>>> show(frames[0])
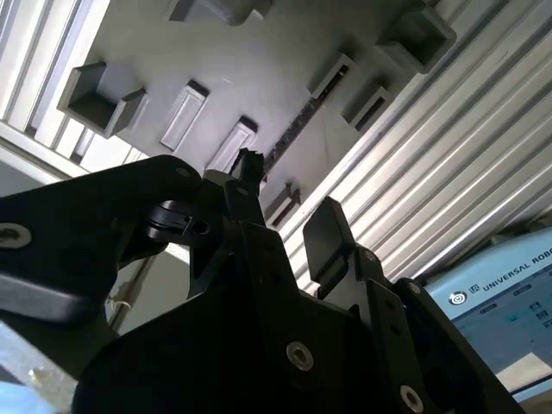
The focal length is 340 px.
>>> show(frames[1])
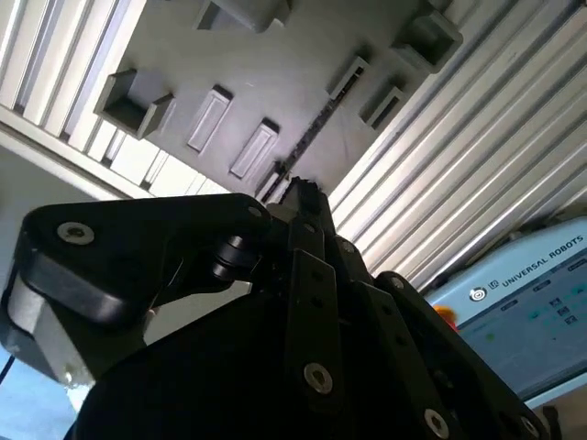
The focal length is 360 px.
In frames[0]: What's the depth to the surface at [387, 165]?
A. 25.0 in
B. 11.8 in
B
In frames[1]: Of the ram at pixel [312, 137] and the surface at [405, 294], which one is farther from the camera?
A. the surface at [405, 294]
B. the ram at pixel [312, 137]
B
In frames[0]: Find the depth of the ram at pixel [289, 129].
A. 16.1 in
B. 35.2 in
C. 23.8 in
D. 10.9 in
D
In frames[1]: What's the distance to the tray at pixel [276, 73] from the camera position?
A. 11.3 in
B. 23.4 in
A
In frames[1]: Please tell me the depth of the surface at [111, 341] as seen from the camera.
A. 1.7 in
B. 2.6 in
B
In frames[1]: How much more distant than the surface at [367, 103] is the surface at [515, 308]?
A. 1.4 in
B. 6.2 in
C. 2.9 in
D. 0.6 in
C
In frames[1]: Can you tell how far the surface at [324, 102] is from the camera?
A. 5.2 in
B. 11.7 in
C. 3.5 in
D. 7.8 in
B
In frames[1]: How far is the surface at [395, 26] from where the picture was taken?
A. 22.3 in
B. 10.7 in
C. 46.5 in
B
